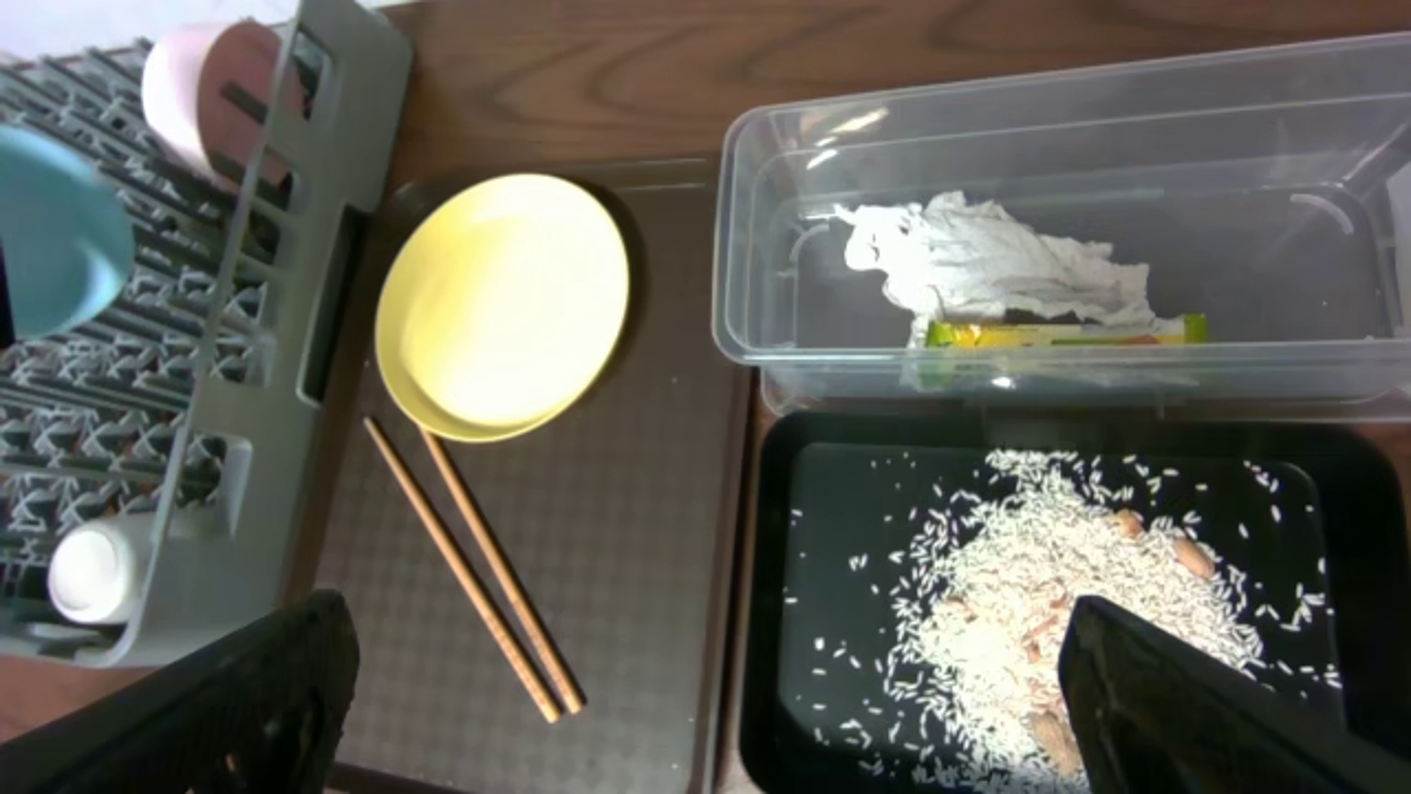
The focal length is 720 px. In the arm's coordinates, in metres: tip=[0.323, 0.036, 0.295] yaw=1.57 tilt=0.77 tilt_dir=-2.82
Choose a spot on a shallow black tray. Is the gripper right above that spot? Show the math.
Shallow black tray: pixel (821, 481)
Spot straight below the gripper: (868, 624)
Offset right in the image ~ -0.021 m
Offset up in the image ~ 0.075 m
Image right, in the arm's axes = (cos(yaw), sin(yaw)) = (cos(1.57), sin(1.57)) = (0.001, 1.000)
Image up, in the arm's axes = (-sin(yaw), cos(yaw)) = (-1.000, 0.001)
Move = offset right * image right + offset up * image up = -0.021 * (0.001, 1.000) + 0.075 * (-1.000, 0.001) = (-0.075, -0.021) m
Goal = tip + move = (0.323, 0.036) + (-0.075, -0.021) = (0.248, 0.015) m
Length of the move = sqrt((-0.075)**2 + (-0.021)**2) = 0.078 m
Lined up (within 0.02 m)? 0.078 >= 0.02, so no
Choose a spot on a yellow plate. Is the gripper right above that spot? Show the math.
Yellow plate: pixel (501, 307)
Spot straight below the gripper: (868, 624)
Offset right in the image ~ -0.230 m
Offset up in the image ~ 0.202 m
Image right, in the arm's axes = (cos(yaw), sin(yaw)) = (cos(1.57), sin(1.57)) = (0.001, 1.000)
Image up, in the arm's axes = (-sin(yaw), cos(yaw)) = (-1.000, 0.001)
Move = offset right * image right + offset up * image up = -0.230 * (0.001, 1.000) + 0.202 * (-1.000, 0.001) = (-0.202, -0.230) m
Goal = tip + move = (0.323, 0.036) + (-0.202, -0.230) = (0.121, -0.194) m
Length of the move = sqrt((-0.202)**2 + (-0.230)**2) = 0.306 m
Lined up (within 0.02 m)? 0.306 >= 0.02, so no
